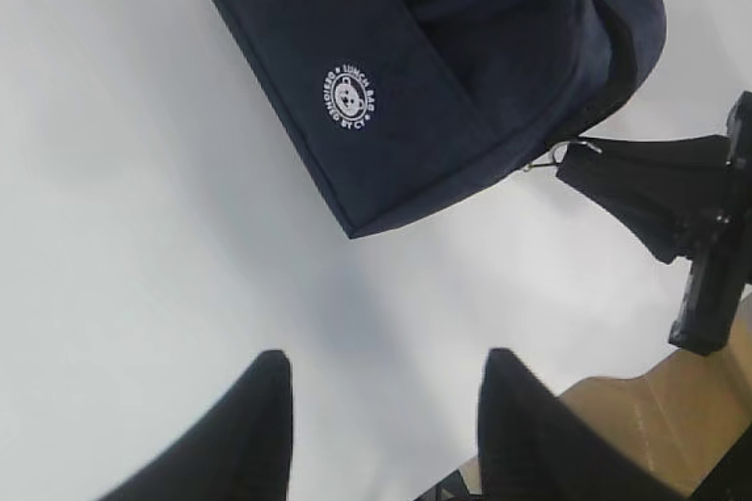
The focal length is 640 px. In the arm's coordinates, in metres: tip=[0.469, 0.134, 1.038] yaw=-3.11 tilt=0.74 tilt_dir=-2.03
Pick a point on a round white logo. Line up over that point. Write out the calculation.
Round white logo: pixel (347, 92)
Going straight down, the gripper lands at: (188, 408)
Offset right in the picture ≈ 0.065 m
Offset up in the picture ≈ 0.176 m
Picture right, in the arm's axes = (cos(yaw), sin(yaw)) = (cos(-3.11), sin(-3.11)) = (-1.000, -0.032)
Picture up, in the arm's axes = (-sin(yaw), cos(yaw)) = (0.032, -1.000)
Move = offset right · picture right + offset up · picture up = 0.065 · (-1.000, -0.032) + 0.176 · (0.032, -1.000) = (-0.059, -0.178) m
Target = tip + move = (0.469, 0.134) + (-0.059, -0.178) = (0.410, -0.044) m
Distance to move = √((-0.059)² + (-0.178)²) = 0.188 m
Already lined up (within 0.02 m)? 0.188 ≥ 0.02, so no
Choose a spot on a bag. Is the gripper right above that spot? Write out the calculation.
Bag: pixel (423, 62)
Going straight down, the gripper lands at: (188, 408)
Offset right in the picture ≈ 0.088 m
Offset up in the picture ≈ 0.173 m
Picture right, in the arm's axes = (cos(yaw), sin(yaw)) = (cos(-3.11), sin(-3.11)) = (-1.000, -0.032)
Picture up, in the arm's axes = (-sin(yaw), cos(yaw)) = (0.032, -1.000)
Move = offset right · picture right + offset up · picture up = 0.088 · (-1.000, -0.032) + 0.173 · (0.032, -1.000) = (-0.082, -0.176) m
Target = tip + move = (0.469, 0.134) + (-0.082, -0.176) = (0.387, -0.042) m
Distance to move = √((-0.082)² + (-0.176)²) = 0.194 m
Lined up (within 0.02 m)? 0.194 ≥ 0.02, so no
